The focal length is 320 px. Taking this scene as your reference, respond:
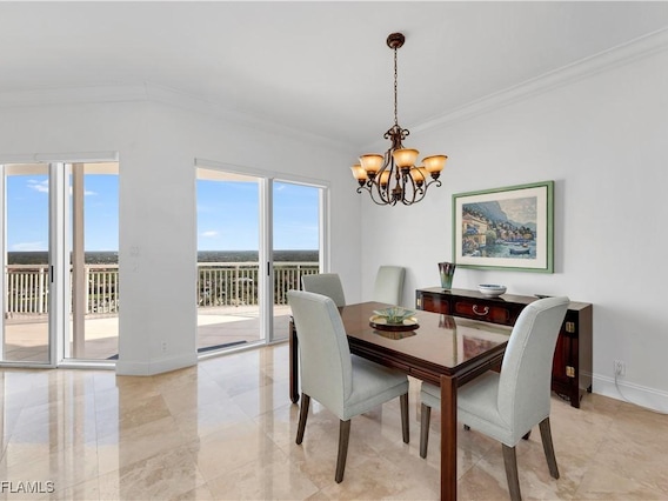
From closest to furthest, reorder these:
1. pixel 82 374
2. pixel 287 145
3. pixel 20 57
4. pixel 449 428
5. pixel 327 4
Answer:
pixel 449 428 → pixel 327 4 → pixel 20 57 → pixel 82 374 → pixel 287 145

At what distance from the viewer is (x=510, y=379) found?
1456 millimetres

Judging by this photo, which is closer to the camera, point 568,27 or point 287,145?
point 568,27

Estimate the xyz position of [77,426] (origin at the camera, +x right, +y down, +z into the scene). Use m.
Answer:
(-1.81, 1.24, 2.36)

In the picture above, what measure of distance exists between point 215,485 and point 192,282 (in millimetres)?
2199

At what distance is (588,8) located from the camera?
6.66 feet

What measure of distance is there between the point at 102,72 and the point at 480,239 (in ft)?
13.1

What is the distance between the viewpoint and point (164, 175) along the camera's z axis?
339 cm

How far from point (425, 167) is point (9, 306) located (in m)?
4.70

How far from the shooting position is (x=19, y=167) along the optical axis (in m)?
3.71

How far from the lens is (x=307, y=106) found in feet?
11.9

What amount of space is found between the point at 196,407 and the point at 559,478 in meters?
2.49

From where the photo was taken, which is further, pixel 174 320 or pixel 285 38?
pixel 174 320

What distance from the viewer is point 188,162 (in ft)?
11.6

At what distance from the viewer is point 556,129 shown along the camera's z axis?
2.86m

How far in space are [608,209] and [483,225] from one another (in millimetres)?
1060

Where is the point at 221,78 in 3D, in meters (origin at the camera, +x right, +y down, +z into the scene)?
(-1.05, -1.62, 3.07)

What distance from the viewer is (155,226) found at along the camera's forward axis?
3352mm

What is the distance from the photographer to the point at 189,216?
11.6ft

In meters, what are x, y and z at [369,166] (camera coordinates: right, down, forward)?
(0.25, -0.58, 2.20)

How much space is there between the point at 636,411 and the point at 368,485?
86.9 inches

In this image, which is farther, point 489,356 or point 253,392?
point 253,392

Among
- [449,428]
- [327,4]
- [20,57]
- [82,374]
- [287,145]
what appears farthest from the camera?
[287,145]
